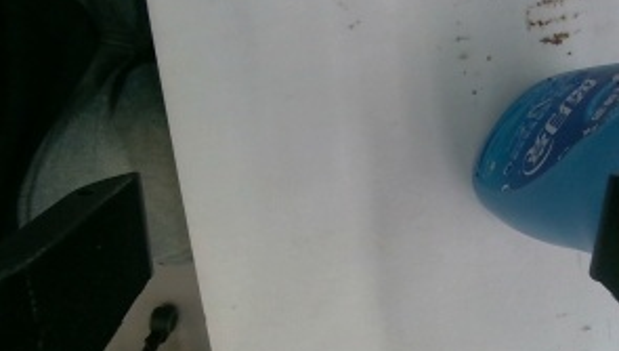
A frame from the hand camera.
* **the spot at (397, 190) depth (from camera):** 0.28 meters
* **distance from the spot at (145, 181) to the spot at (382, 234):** 0.20 meters
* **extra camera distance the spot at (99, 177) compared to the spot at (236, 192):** 0.08 meters
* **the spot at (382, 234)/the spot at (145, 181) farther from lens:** The spot at (145, 181)
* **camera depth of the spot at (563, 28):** 0.26 meters
